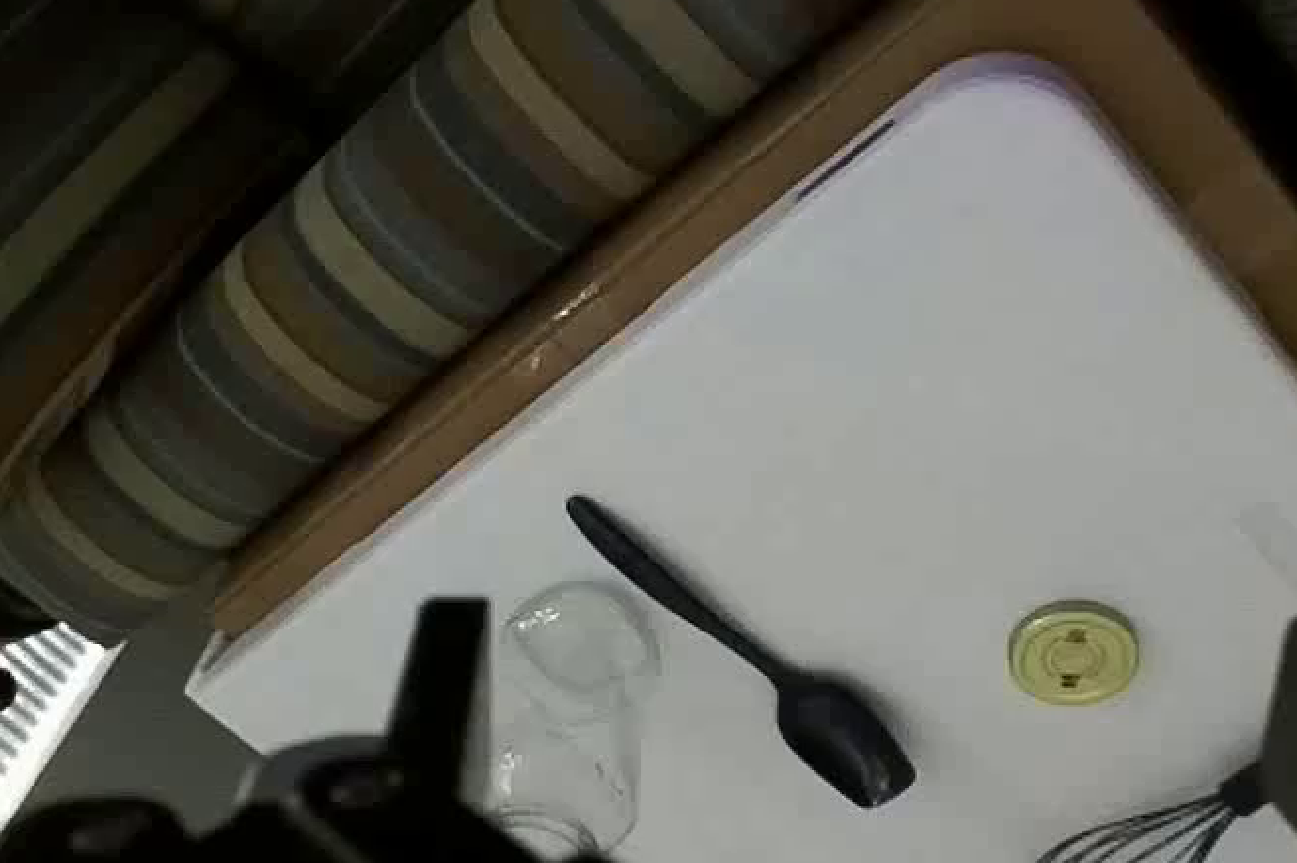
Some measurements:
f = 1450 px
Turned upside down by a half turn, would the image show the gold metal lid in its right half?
No.

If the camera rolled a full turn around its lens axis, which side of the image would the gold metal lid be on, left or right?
Right.

